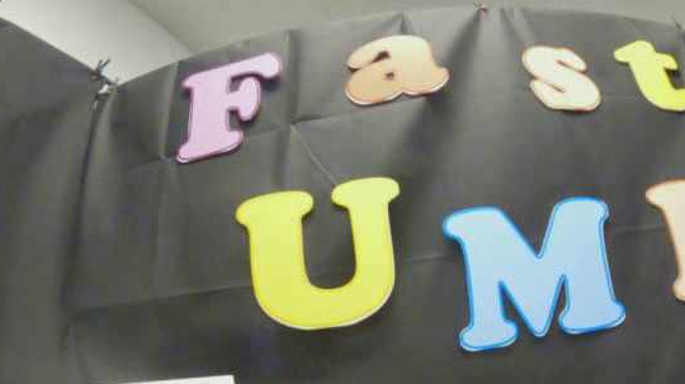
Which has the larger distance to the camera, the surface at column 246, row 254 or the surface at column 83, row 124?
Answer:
the surface at column 83, row 124
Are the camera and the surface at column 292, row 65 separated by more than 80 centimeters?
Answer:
yes
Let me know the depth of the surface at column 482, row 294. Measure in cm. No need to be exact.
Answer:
75 centimeters
